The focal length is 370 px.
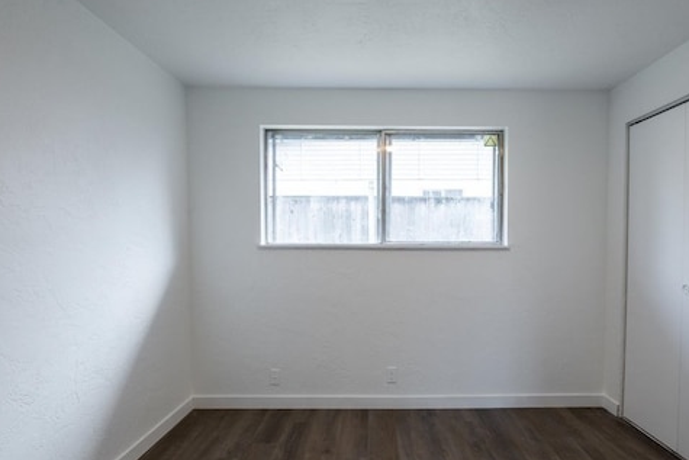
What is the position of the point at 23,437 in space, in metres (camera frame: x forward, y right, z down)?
(1.58, -1.28, 0.84)

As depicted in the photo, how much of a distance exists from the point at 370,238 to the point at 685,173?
6.78 feet

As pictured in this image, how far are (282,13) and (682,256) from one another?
2.61 meters

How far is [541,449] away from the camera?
2.10 m

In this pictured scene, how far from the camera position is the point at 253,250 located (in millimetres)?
2892

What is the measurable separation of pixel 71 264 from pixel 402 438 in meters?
2.08

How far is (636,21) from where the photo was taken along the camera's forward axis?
5.97 ft

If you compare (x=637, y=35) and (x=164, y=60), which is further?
(x=164, y=60)

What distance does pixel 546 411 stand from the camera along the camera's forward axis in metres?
2.57

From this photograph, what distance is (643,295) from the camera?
228 centimetres

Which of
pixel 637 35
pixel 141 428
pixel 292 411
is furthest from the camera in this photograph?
pixel 292 411

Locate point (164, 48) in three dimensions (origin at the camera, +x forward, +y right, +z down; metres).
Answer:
(2.39, -1.05, -1.07)

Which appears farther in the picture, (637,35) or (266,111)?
(266,111)

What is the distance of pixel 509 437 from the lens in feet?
7.38

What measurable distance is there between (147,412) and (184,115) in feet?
6.81

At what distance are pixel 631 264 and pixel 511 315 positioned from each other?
90cm

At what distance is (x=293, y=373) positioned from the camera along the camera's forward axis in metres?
2.82

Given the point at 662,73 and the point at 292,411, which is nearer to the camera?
the point at 662,73

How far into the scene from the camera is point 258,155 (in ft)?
9.56

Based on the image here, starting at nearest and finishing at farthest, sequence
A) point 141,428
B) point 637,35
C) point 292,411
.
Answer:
1. point 637,35
2. point 141,428
3. point 292,411

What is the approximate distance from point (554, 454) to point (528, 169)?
196cm

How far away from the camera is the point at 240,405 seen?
2.84 meters

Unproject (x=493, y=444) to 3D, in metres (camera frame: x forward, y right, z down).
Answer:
(2.18, 0.96, 1.37)
